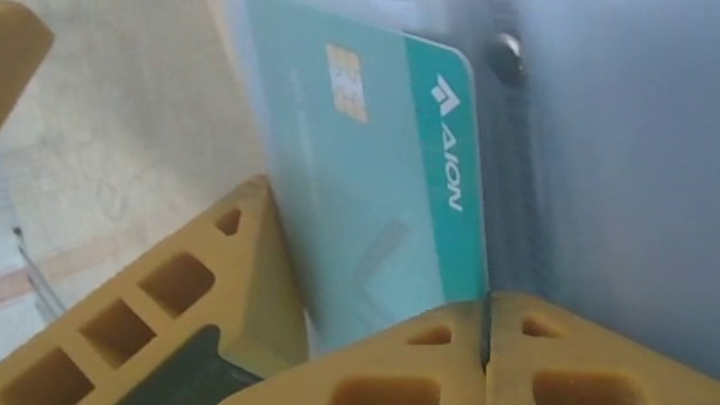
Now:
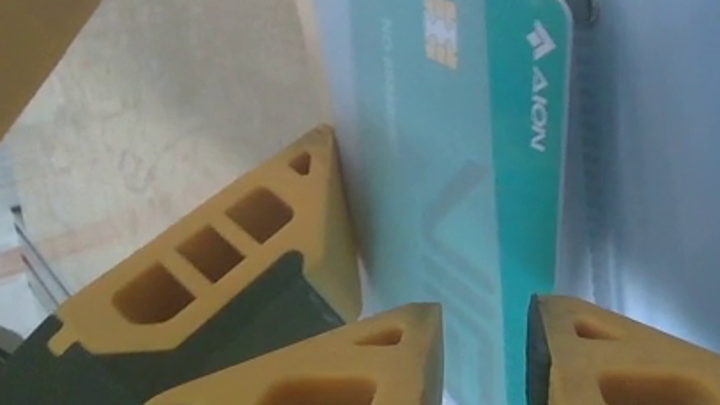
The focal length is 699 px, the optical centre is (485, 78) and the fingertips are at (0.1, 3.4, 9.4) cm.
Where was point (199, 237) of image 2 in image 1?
[108, 314]
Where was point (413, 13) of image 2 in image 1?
[319, 64]
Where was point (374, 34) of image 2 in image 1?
[284, 84]
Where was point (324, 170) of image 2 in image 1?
[254, 227]
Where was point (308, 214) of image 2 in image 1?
[231, 281]
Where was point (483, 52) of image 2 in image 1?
[390, 106]
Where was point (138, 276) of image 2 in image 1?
[32, 366]
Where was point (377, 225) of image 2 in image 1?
[317, 277]
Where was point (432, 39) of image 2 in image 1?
[339, 92]
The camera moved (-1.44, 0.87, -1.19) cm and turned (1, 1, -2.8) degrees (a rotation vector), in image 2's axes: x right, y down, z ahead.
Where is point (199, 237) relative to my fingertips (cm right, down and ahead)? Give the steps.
Same point in image 1: (108, 314)
Lens distortion: small
Corrected for the turn = (108, 314) rotated by (-1, -1, 2.8) degrees = (78, 311)
Disparity in x = 78 - 199 = -121 px
Pixels from centre = 78 - 485 = -407 px
Depth = (focal length * move right - pixels from centre * move ahead) / disparity = (699 * (-1.44) - (-407) * (-1.19)) / (-121) = (-1006.56 - 484.33) / (-121) = -1490.89 / (-121) = 12.3 cm
Right of the camera = (x - centre x) * depth / focal length = (199 - 485) * 12.3 / 699 = -5.0 cm
Down from the camera = (y - centre y) * depth / focal length = (237 - 78) * 12.3 / 699 = 2.8 cm
Offset = (right, down, depth) - fingertips = (-5.0, 2.8, 12.3) - (0.1, 3.4, 9.4) = (-5.1, -0.6, 2.9) cm
Between the fingers? no
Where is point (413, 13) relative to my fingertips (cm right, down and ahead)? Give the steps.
Same point in image 1: (319, 64)
Lens distortion: small
Corrected for the turn = (319, 64) rotated by (-1, -1, 2.8) degrees = (307, 68)
Disparity in x = 307 - 413 = -106 px
Pixels from centre = 307 - 485 = -178 px
Depth = (focal length * move right - pixels from centre * move ahead) / disparity = (699 * (-1.44) - (-178) * (-1.19)) / (-106) = (-1006.56 - 211.82) / (-106) = -1218.38 / (-106) = 11.5 cm
Right of the camera = (x - centre x) * depth / focal length = (413 - 485) * 11.5 / 699 = -1.2 cm
Down from the camera = (y - centre y) * depth / focal length = (13 - 78) * 11.5 / 699 = -1.1 cm
Offset = (right, down, depth) - fingertips = (-1.2, -1.1, 11.5) - (0.1, 3.4, 9.4) = (-1.3, -4.5, 2.1) cm
Between the fingers? no
